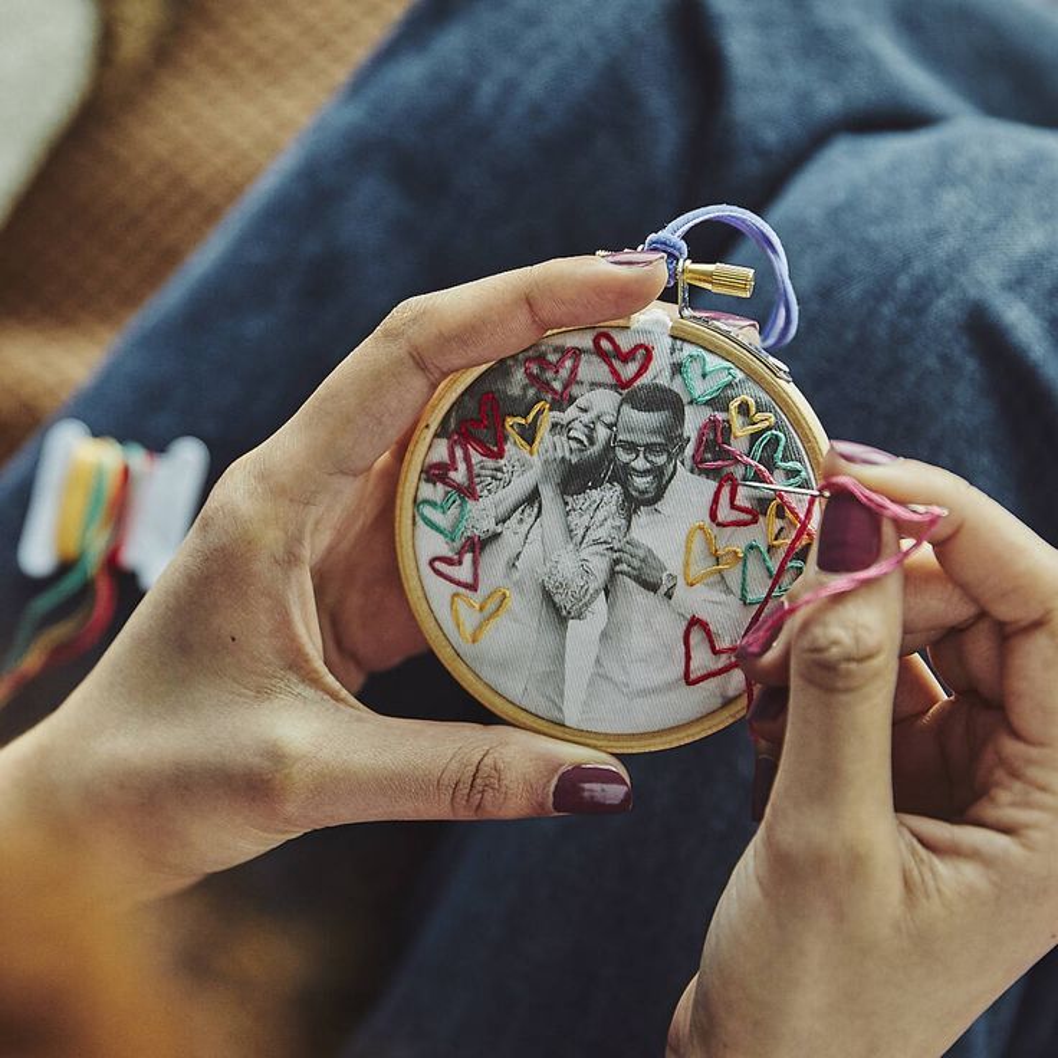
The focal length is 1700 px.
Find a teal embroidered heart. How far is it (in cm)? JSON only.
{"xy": [776, 460], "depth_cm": 32.4}
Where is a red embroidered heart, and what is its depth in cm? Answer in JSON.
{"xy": [712, 650], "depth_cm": 33.1}
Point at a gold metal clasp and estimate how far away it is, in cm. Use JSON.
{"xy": [720, 278], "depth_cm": 31.4}
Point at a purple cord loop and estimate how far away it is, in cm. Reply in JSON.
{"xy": [762, 239], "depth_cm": 32.8}
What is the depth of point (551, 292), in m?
0.313
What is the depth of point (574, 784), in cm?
31.7
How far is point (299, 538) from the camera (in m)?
0.332
